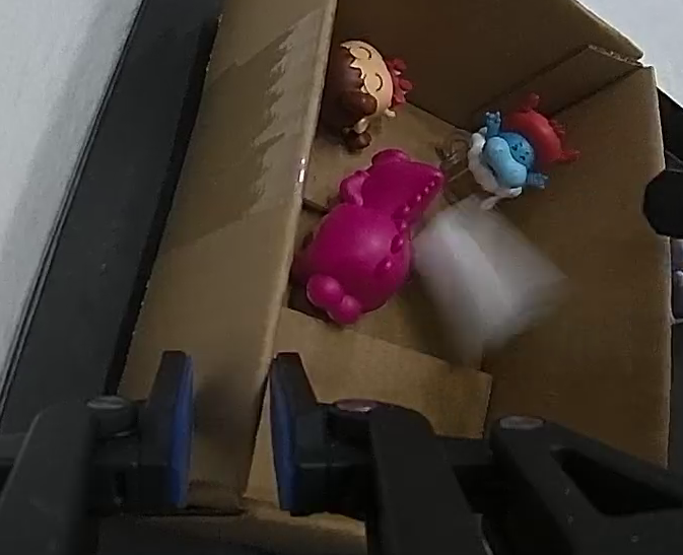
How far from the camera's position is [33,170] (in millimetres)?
239

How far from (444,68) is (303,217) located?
9.2 cm

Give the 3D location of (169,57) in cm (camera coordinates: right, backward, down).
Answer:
(-6.5, -27.7, -8.5)

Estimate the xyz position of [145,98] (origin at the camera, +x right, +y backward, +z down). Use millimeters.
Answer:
(-72, -267, -66)

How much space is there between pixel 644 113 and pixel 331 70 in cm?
12.8

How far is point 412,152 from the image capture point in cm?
32.0

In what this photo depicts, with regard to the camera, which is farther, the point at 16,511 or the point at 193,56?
the point at 193,56

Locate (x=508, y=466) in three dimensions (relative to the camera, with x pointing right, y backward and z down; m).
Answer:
(0.020, -0.087, 0.023)

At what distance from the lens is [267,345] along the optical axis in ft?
0.486

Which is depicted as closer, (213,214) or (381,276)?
(213,214)

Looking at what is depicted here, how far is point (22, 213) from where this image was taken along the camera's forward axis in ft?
0.766

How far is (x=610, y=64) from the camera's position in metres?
0.293

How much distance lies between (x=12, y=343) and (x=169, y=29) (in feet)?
0.454

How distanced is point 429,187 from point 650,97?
10.1 centimetres

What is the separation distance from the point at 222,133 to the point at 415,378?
12.8cm

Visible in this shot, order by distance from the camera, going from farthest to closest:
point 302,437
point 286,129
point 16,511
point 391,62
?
1. point 391,62
2. point 286,129
3. point 302,437
4. point 16,511

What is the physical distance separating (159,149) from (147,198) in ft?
0.067

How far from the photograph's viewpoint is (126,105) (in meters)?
0.262

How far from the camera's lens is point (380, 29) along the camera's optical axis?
291mm

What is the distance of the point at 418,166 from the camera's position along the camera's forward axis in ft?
0.896

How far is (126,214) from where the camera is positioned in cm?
25.1

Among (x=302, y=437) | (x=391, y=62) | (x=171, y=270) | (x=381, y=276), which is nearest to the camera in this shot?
(x=302, y=437)

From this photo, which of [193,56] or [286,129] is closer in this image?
[286,129]
